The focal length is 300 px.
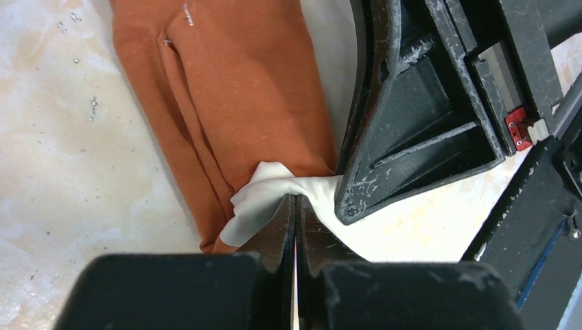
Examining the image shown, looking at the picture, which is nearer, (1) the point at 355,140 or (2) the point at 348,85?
(1) the point at 355,140

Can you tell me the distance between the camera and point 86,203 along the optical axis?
5.12 inches

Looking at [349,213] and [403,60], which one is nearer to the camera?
[403,60]

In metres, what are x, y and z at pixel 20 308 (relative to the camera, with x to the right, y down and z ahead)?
(-0.112, 0.058, 0.120)

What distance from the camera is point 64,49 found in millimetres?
129

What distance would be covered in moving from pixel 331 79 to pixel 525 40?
0.332ft

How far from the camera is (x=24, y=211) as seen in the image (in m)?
0.121

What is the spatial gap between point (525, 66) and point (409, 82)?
40mm

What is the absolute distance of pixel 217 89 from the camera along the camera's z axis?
0.479ft

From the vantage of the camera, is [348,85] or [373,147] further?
[348,85]

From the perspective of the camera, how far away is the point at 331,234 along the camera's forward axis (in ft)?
0.320

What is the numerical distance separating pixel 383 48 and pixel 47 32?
0.142 meters

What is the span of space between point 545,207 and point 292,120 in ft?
0.846

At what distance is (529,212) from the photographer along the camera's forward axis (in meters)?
0.257

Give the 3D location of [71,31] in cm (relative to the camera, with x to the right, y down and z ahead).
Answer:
(-9.9, -5.9, 13.0)

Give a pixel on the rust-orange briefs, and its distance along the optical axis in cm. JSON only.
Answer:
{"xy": [234, 96], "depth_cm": 14.9}

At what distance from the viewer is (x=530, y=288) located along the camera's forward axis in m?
0.248

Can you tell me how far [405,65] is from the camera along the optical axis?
114 mm
